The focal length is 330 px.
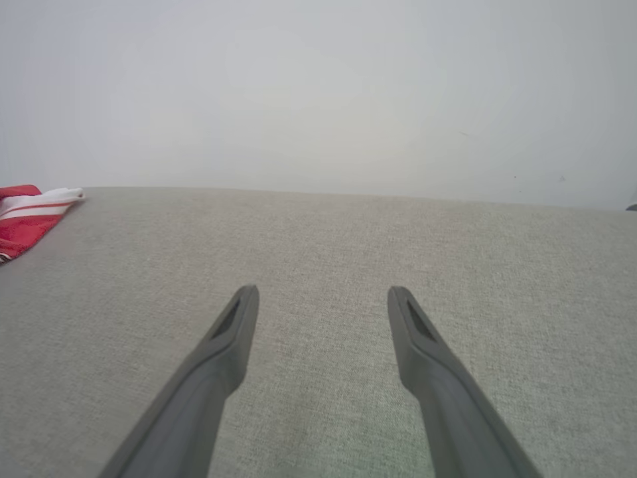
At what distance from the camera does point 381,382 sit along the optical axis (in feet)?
0.569

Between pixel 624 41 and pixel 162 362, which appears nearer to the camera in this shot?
pixel 162 362

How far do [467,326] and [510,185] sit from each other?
1.269ft

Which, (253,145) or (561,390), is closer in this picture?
(561,390)

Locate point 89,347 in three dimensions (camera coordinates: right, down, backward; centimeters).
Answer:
(-15.3, 7.3, -21.4)

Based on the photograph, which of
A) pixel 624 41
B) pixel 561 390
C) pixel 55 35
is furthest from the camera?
pixel 55 35

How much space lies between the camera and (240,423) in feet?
0.538

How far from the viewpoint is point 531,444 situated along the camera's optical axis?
143mm

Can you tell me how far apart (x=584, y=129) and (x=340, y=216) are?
370 mm

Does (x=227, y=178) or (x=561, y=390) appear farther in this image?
(x=227, y=178)

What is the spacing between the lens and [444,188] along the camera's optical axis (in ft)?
1.730

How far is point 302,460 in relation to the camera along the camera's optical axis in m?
0.149

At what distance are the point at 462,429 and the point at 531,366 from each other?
14.3cm

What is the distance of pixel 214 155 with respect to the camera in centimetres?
61.2

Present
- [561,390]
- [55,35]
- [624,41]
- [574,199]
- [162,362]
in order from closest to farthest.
[561,390]
[162,362]
[624,41]
[574,199]
[55,35]

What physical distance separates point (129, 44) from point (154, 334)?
21.48 inches

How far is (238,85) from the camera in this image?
0.525 meters

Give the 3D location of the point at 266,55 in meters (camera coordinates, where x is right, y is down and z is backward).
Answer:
(-0.079, -0.276, -0.487)

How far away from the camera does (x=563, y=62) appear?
39.3cm

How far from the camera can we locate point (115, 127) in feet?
2.100

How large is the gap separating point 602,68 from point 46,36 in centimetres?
87.6

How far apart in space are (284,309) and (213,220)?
0.542 ft

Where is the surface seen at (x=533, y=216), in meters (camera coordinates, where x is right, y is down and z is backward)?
(0.199, -0.021, -0.301)
